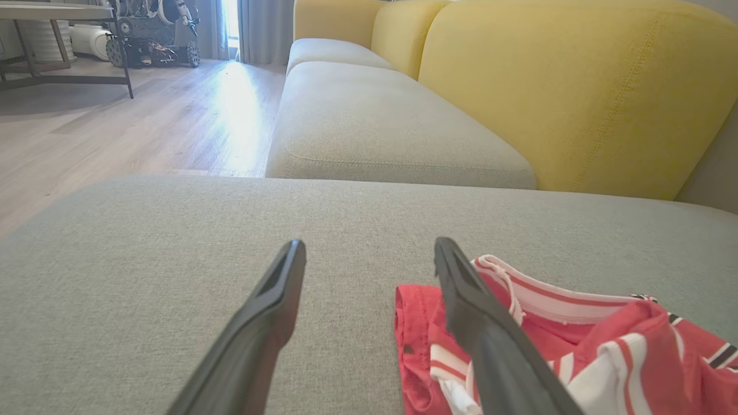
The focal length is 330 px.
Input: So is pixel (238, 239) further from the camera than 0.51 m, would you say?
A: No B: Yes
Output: A
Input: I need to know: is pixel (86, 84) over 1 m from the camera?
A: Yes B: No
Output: A
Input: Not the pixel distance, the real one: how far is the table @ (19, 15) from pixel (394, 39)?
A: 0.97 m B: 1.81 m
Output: B
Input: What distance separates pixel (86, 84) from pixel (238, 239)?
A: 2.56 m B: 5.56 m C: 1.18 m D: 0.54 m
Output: A
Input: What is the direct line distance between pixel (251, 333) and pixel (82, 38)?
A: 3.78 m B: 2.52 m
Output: A
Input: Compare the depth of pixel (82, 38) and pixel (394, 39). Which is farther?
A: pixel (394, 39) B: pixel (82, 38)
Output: B
